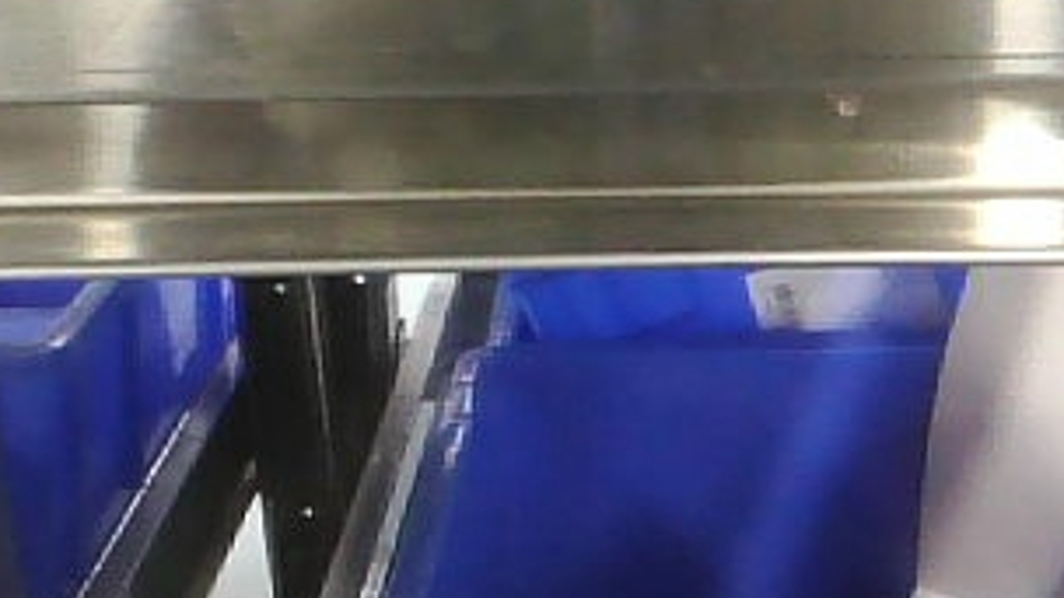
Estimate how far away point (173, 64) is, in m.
0.274
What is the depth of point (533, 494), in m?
0.901
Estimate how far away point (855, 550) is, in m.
0.901
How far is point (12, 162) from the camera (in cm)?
31.0
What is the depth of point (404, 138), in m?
0.309
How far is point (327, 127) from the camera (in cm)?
30.8
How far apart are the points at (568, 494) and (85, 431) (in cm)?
27.8
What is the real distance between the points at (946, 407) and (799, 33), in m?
0.634
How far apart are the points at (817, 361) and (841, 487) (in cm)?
6.8
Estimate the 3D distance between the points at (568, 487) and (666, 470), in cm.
5.2
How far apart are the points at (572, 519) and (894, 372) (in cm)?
18.7
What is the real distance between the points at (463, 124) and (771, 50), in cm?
6.5
